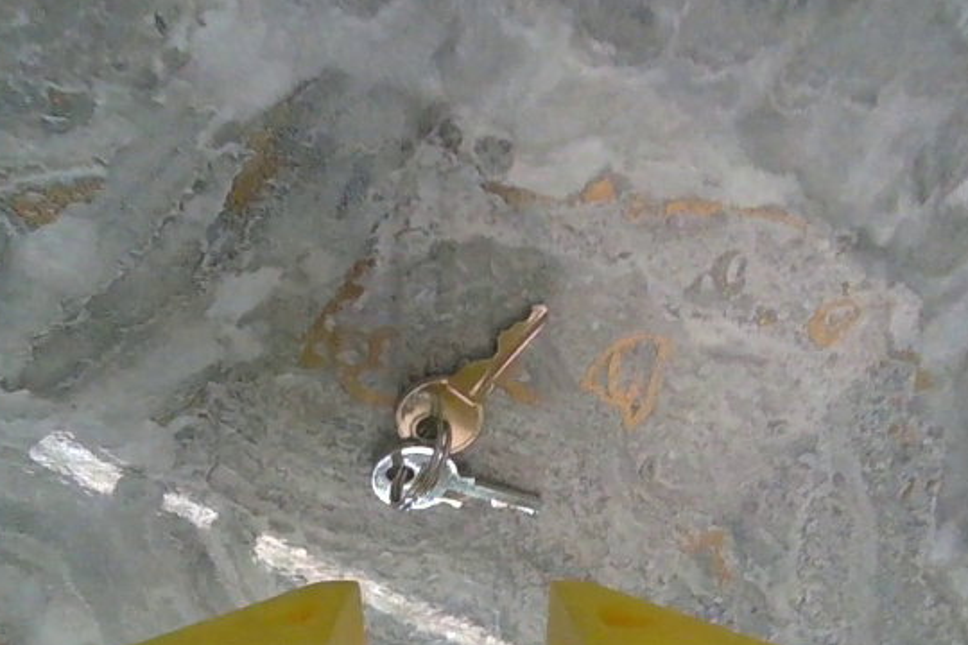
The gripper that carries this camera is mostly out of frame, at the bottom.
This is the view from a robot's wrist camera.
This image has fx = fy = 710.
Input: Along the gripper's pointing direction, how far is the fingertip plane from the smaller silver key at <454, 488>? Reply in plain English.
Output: Looks like 2.9 centimetres.
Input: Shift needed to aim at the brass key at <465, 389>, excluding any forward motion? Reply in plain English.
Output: Adjust 0.2 centimetres to the right and 1.8 centimetres up.
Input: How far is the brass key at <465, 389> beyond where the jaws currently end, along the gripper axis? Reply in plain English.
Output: About 3.0 centimetres along the axis.
